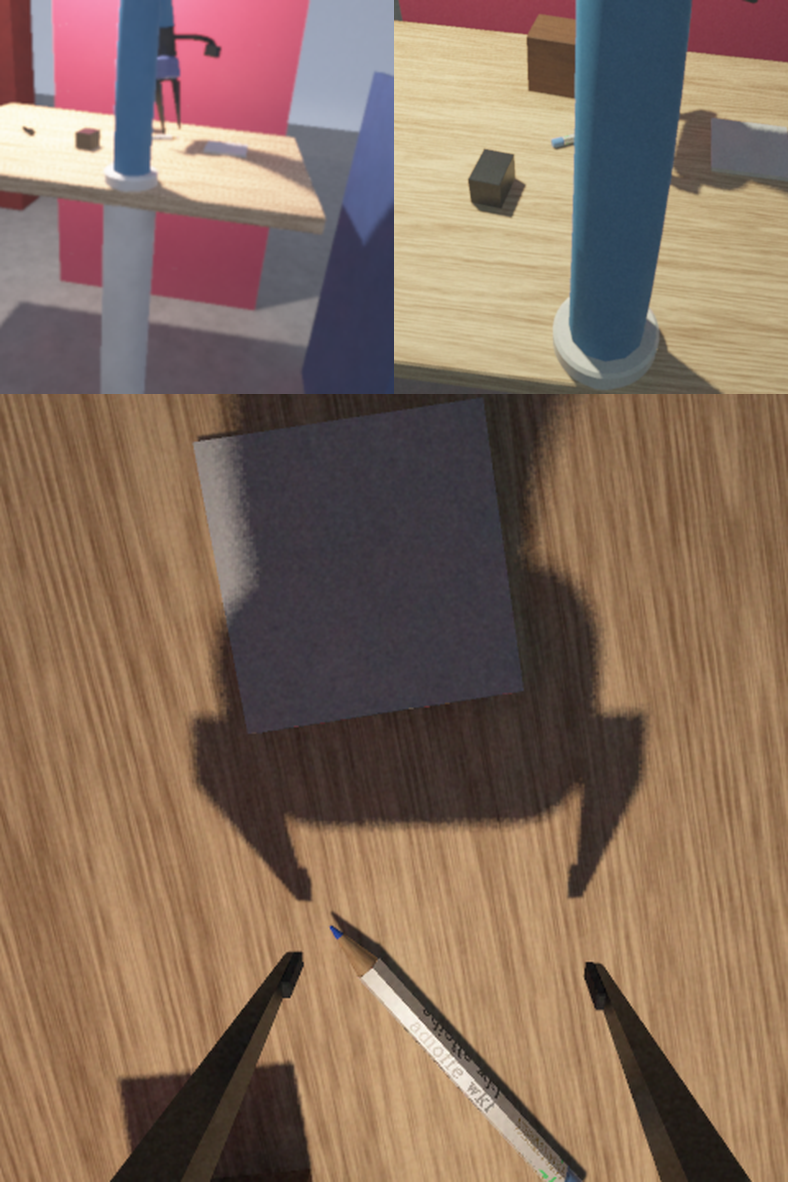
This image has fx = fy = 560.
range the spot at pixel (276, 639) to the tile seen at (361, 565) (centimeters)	3.6
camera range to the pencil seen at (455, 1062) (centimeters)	19.3
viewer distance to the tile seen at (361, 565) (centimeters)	18.2
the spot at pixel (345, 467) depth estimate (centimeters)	17.9
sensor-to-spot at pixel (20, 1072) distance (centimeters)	21.0
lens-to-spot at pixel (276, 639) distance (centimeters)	18.6
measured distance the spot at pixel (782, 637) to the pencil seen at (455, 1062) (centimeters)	18.3
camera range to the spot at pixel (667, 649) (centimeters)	18.5
